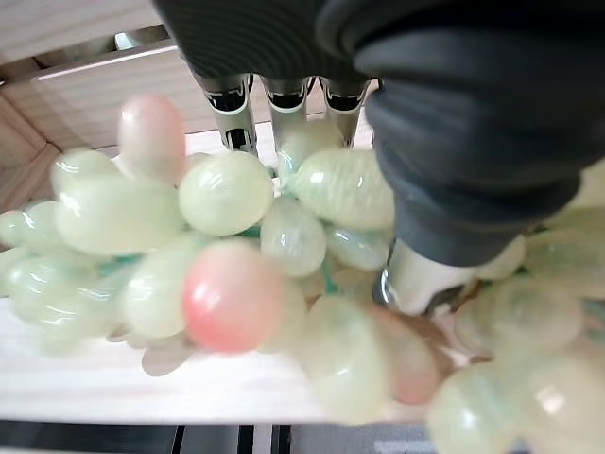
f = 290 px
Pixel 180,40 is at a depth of 8 cm.
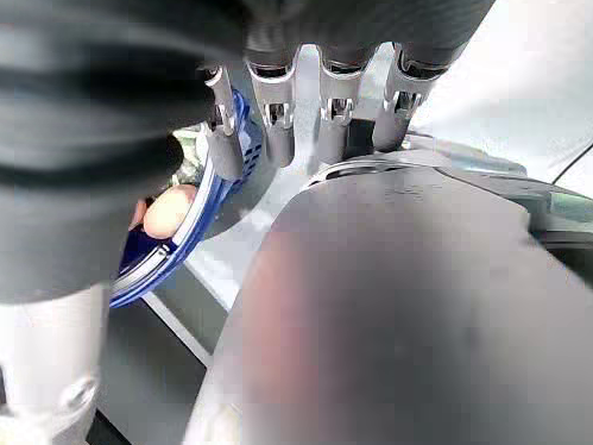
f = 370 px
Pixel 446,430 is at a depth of 6 cm.
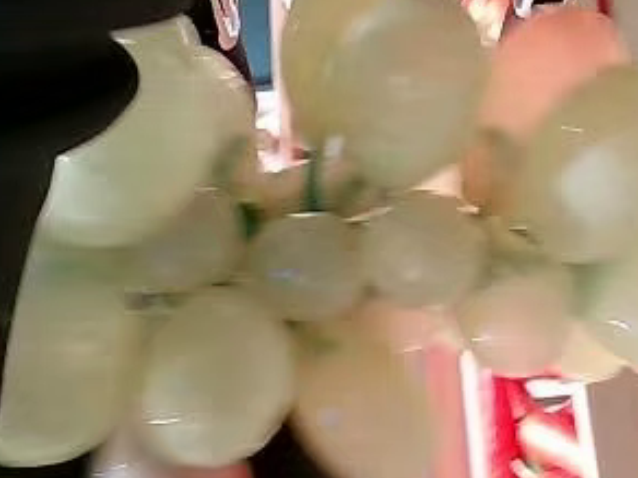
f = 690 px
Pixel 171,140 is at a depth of 9 cm.
